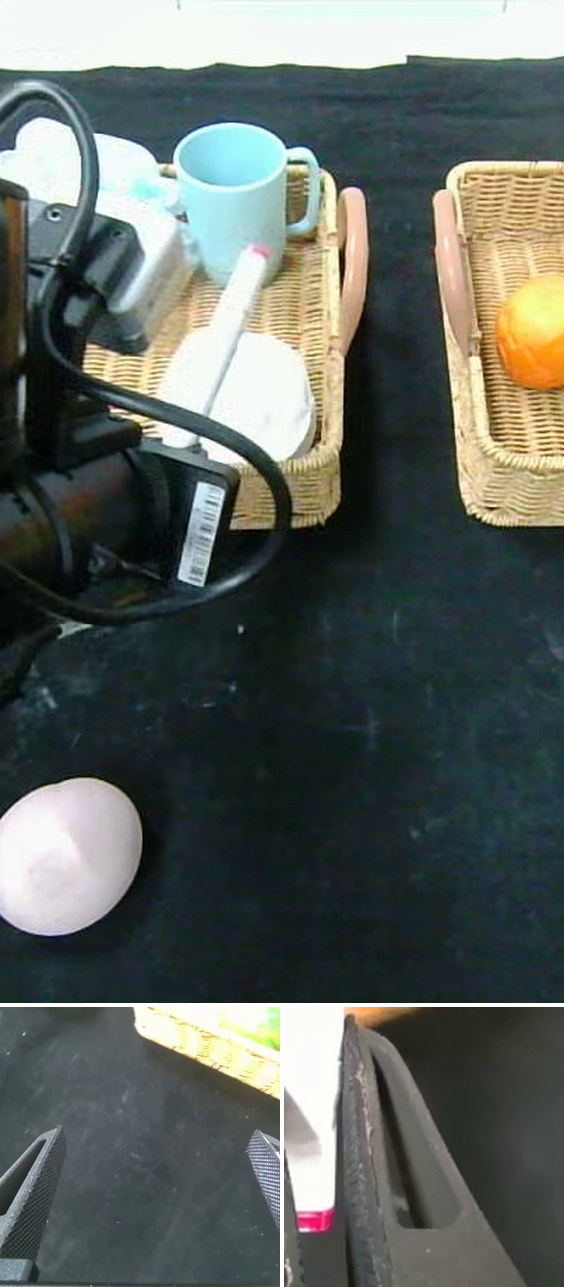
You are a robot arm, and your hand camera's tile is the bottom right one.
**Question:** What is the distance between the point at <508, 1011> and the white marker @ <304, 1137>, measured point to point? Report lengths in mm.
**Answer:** around 141 millimeters

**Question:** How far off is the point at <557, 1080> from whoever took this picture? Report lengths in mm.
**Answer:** around 245 millimeters

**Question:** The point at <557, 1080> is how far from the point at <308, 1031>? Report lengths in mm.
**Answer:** around 149 millimeters

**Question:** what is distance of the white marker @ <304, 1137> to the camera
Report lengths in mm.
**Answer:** around 125 millimeters

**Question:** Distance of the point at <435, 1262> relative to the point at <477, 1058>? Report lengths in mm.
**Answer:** around 160 millimeters

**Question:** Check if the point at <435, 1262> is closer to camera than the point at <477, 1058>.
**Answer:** yes

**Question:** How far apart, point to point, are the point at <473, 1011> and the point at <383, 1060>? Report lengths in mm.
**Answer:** around 129 millimeters

